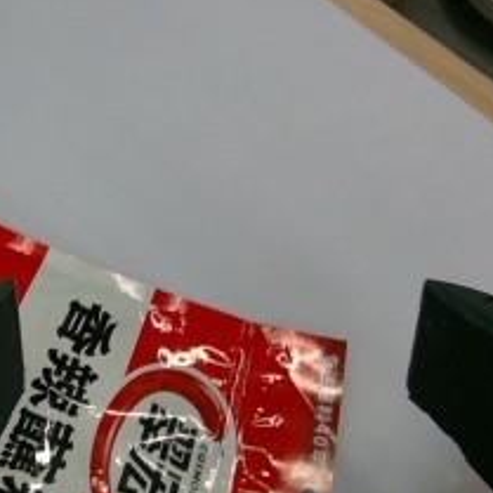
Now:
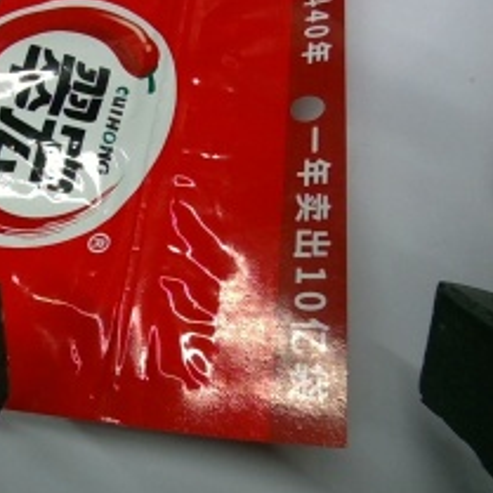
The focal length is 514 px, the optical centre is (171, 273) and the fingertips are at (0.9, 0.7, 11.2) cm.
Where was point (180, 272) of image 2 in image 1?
out of view
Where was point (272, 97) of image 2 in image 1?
[291, 483]
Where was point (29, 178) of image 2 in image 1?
out of view
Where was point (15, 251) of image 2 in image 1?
out of view
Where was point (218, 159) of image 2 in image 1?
out of view
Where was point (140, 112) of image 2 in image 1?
[214, 470]
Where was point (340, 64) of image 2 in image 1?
[331, 471]
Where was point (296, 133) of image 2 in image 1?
out of view
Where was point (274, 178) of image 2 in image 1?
out of view
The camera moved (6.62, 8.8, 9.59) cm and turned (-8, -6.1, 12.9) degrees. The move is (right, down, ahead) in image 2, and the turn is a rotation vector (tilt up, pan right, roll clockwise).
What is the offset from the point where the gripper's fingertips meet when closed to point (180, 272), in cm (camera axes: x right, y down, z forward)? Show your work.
In image 1: out of view, so can't triangulate
Depth ~ 11.3 cm
Right of the camera = (x - centre x) * depth / focal length = (180 - 171) * 11.3 / 514 = 0.2 cm
Down from the camera = (y - centre y) * depth / focal length = (272 - 273) * 11.3 / 514 = 0.0 cm
Offset = (right, down, depth) - fingertips = (0.2, 0.0, 11.3) - (0.9, 0.7, 11.2) = (-0.7, -0.7, 0.1) cm
Between the fingers? yes
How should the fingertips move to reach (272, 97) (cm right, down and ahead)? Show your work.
In image 1: (291, 483)
Lens distortion: small
With the camera's turn undone = (291, 483) rotated by (8, 6.1, -12.9) degrees = (380, 372)
Shift in y = 372 - 97 = 275 px
Pixels from centre = 372 - 273 = 99 px
Depth = (focal length * move down - pixels from centre * move ahead) / shift = (514 * 8.8 - 99 * 9.59) / 275 = (4523.2 - 949.41) / 275 = 3573.79 / 275 = 13.0 cm
Right of the camera = (x - centre x) * depth / focal length = (272 - 171) * 13.0 / 514 = 2.6 cm
Down from the camera = (y - centre y) * depth / focal length = (97 - 273) * 13.0 / 514 = -4.5 cm
Offset = (right, down, depth) - fingertips = (2.6, -4.5, 13.0) - (0.9, 0.7, 11.2) = (1.7, -5.2, 1.8) cm
Between the fingers? no
